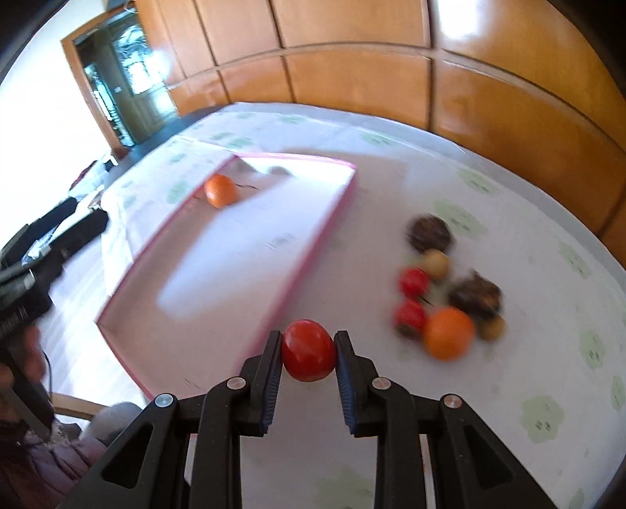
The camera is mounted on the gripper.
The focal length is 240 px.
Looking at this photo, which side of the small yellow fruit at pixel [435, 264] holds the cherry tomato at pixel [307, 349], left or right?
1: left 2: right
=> 1
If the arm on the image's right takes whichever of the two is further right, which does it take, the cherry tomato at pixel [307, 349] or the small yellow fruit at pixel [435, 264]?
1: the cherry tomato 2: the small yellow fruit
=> 2
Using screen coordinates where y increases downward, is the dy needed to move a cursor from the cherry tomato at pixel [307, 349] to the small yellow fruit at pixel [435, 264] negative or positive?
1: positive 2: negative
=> 2
